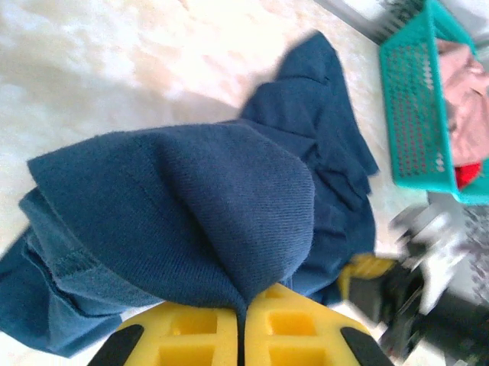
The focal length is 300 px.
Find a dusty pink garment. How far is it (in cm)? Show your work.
Position in the image: (464, 76)
Edge pixels: (460, 43), (477, 162)
Size in pixels = √((477 - 460)² + (162 - 43)²) = 120 px
Real size ≈ 23.7 cm
Distance = focal length · real size / size in pixels = 300 · 23.7 / 120 = 59.2 cm
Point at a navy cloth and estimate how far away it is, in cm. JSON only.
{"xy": [201, 215], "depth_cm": 7.5}
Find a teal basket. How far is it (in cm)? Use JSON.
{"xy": [413, 91], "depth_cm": 51.4}
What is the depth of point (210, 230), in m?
0.075
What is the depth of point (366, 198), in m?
0.465
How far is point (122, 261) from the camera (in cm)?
7.3
